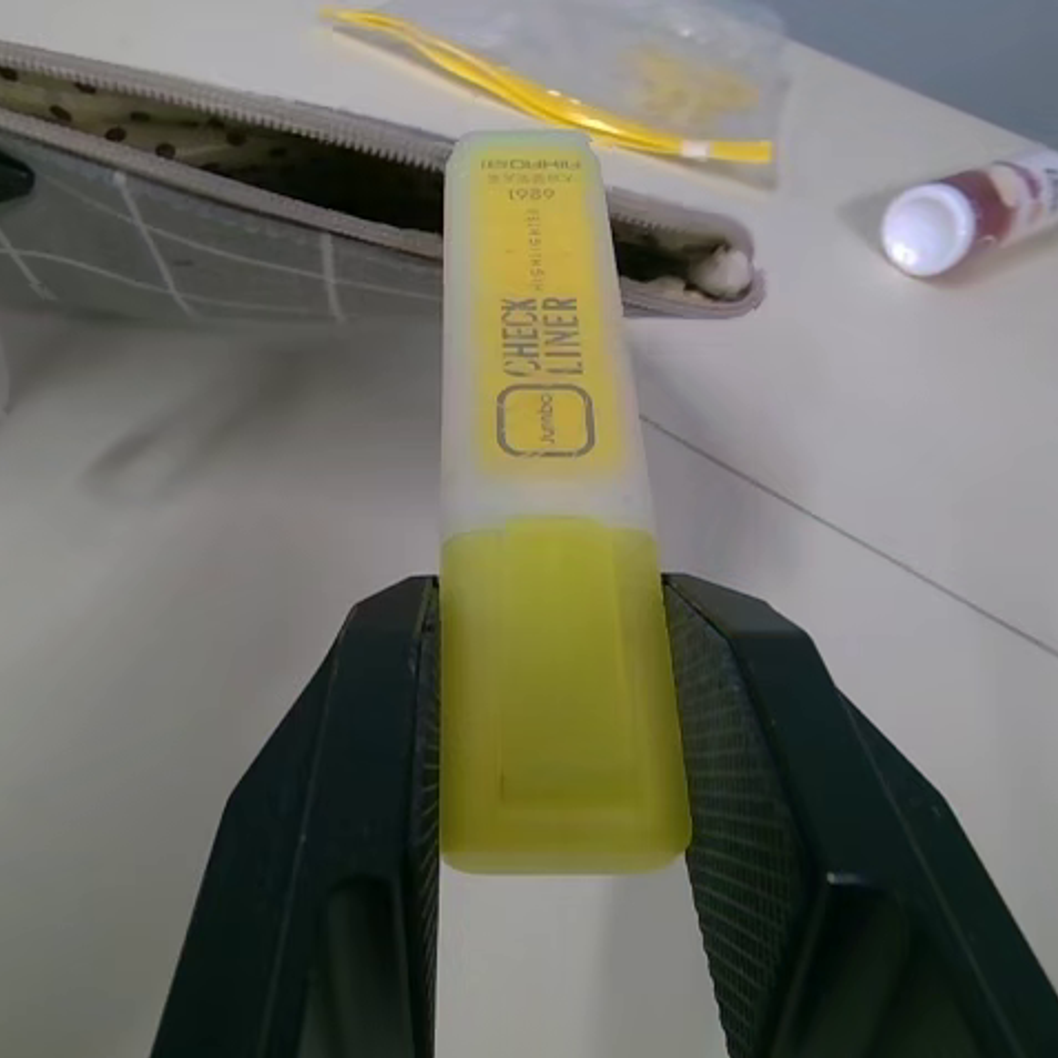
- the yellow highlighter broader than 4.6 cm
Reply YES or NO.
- NO
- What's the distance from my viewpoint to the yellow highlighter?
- approximately 10.1 cm
